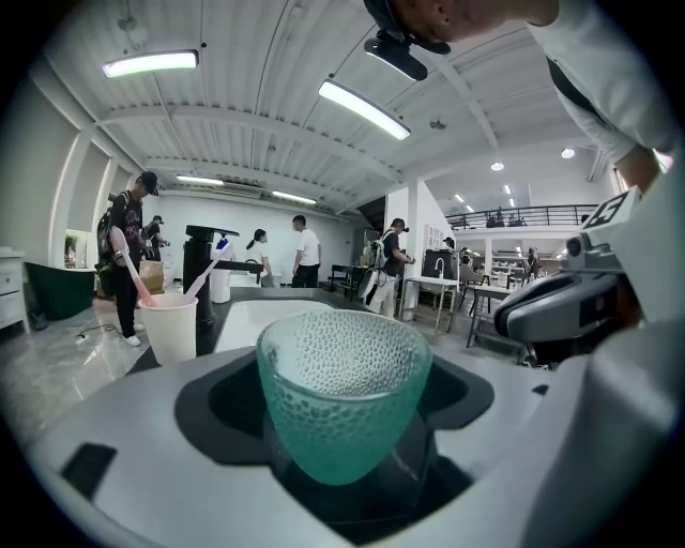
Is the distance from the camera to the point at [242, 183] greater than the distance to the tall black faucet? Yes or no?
Yes.
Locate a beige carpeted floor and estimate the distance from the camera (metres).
No beige carpeted floor visible.
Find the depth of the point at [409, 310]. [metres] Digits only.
2.54
